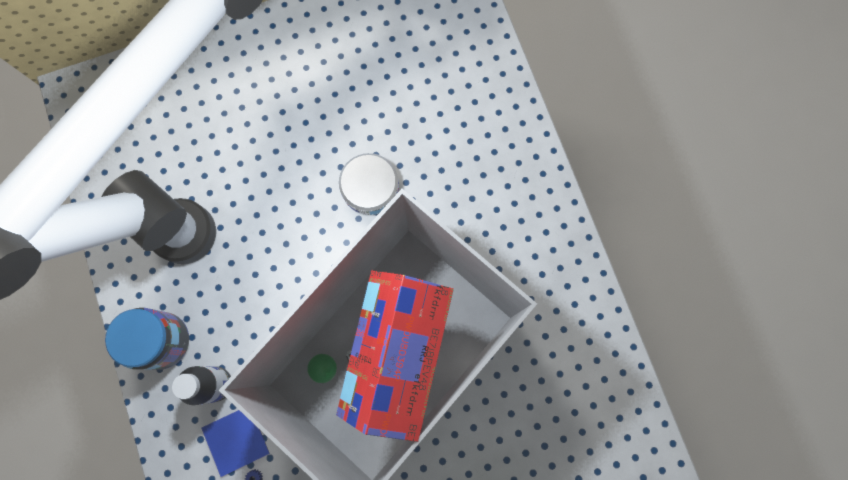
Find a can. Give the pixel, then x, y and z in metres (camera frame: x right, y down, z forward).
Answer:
(368, 183), at (-0.079, -0.080, 0.985)

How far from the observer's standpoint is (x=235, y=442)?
95.3 cm

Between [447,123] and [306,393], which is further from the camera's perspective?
[447,123]

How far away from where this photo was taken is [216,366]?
3.180ft

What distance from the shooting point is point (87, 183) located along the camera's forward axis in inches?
40.41

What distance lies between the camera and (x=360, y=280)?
0.97 meters

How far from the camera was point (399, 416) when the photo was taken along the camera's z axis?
72.9 cm

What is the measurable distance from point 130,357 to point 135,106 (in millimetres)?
332

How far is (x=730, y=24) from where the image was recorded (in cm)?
174.8

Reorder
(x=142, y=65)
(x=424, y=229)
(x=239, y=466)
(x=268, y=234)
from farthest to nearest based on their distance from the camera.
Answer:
(x=268, y=234), (x=239, y=466), (x=424, y=229), (x=142, y=65)

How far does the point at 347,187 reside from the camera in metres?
0.98

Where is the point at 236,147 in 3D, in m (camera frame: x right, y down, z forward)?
(-0.279, -0.138, 1.034)

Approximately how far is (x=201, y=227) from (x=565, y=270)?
52.0 cm

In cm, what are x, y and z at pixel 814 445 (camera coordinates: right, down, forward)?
(87.8, 46.2, 156.1)

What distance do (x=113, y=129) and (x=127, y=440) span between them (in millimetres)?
1091

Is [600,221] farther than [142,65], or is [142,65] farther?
[600,221]

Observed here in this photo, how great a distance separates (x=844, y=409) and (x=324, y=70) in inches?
54.31

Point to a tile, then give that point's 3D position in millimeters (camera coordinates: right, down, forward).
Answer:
[234, 442], at (-260, 278, 953)

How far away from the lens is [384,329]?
73.4 cm
